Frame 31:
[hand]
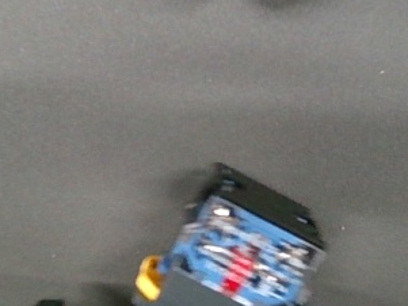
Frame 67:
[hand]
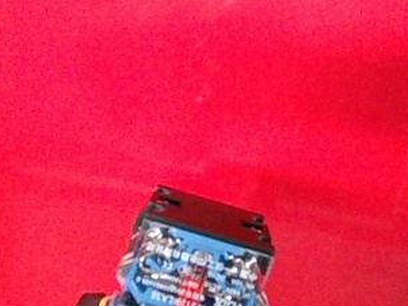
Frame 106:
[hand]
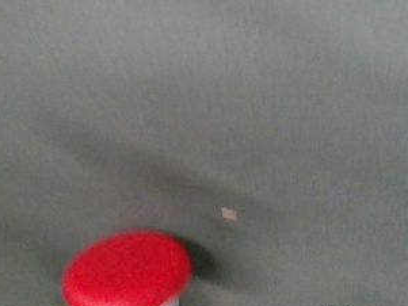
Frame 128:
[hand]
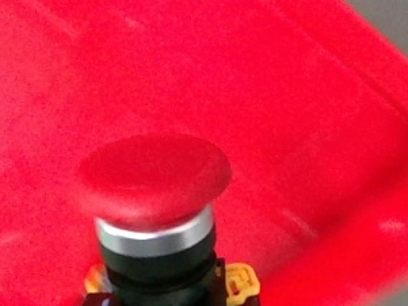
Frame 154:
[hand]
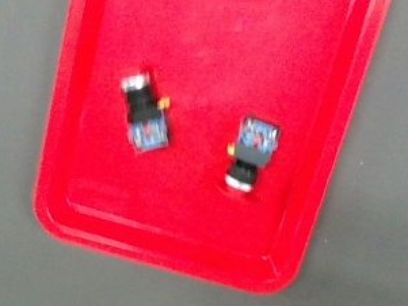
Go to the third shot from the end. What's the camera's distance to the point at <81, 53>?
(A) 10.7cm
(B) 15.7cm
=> B
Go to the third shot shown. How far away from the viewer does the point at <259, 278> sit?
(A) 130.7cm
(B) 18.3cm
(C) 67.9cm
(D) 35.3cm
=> B
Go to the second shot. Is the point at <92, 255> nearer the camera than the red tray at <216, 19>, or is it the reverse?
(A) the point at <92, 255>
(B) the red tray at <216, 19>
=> B
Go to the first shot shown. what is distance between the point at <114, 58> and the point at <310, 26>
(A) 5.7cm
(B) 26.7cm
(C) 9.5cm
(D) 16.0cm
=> A
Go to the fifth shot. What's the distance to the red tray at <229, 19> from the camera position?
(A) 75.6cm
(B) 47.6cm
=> B
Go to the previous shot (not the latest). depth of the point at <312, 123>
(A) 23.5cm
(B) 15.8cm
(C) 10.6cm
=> A
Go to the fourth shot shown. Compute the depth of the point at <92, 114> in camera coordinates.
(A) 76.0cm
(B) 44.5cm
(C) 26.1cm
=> C
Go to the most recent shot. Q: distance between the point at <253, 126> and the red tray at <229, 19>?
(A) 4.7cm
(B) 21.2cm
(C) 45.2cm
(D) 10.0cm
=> D
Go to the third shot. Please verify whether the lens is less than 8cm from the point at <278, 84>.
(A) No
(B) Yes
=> A
